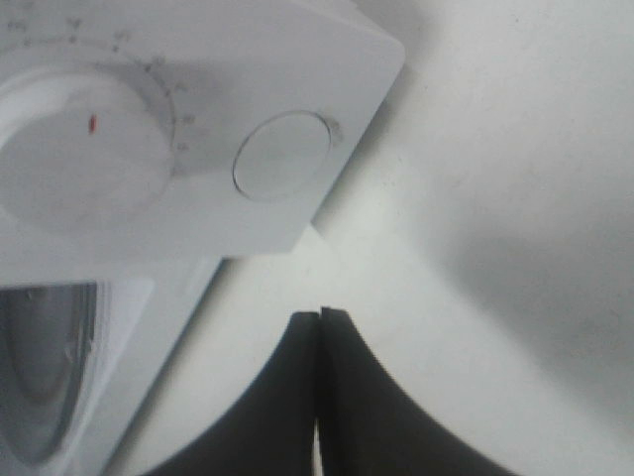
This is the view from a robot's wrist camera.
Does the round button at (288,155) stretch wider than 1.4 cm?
yes

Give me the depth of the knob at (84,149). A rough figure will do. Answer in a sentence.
In camera coordinates, the knob at (84,149) has a depth of 10 cm.

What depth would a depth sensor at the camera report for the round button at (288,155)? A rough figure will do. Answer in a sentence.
The round button at (288,155) appears at a camera distance of 16 cm.

